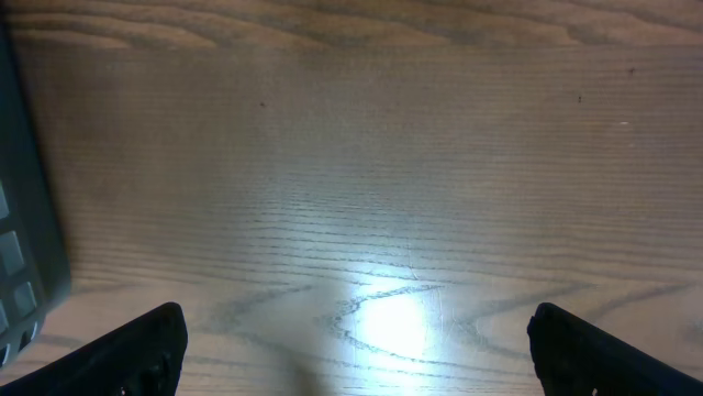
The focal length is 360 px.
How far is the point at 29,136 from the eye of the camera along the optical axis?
25.7 cm

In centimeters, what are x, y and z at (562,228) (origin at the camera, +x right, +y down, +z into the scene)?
(16.3, 2.3, 27.6)

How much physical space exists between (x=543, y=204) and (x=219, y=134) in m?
0.250

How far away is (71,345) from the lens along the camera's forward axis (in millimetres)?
310

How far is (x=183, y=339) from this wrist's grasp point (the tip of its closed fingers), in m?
0.047

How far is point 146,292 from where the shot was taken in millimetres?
296

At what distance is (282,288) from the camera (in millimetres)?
293

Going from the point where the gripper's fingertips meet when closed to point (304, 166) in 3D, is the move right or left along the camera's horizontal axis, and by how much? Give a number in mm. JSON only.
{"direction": "left", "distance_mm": 36}

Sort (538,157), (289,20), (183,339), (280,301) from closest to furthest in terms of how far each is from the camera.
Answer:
1. (183,339)
2. (289,20)
3. (538,157)
4. (280,301)

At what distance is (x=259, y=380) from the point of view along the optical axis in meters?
0.316

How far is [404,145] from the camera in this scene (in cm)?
26.3

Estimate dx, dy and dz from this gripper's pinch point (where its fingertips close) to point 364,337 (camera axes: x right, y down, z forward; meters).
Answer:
(0.009, 0.084, 0.208)

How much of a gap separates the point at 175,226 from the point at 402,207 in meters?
0.179

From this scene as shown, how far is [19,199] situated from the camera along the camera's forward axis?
245 millimetres

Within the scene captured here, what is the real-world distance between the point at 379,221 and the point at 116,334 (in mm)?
214

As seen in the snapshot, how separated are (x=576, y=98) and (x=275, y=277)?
10.38 inches

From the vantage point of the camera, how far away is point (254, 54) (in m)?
0.249

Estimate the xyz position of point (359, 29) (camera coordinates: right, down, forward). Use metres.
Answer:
(0.004, -0.116, 0.244)

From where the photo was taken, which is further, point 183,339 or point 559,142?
point 559,142

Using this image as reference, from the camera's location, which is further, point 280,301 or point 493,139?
point 280,301

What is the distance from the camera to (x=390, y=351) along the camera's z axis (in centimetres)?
30.6

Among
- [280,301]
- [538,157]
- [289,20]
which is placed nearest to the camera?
[289,20]

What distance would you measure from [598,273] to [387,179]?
18.8cm

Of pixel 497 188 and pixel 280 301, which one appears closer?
pixel 497 188

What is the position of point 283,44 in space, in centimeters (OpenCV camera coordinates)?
(-4.9, -10.7, 24.7)

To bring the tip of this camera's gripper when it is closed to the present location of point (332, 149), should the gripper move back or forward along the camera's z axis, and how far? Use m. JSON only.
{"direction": "forward", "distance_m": 0.169}

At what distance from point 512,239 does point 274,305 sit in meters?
0.200
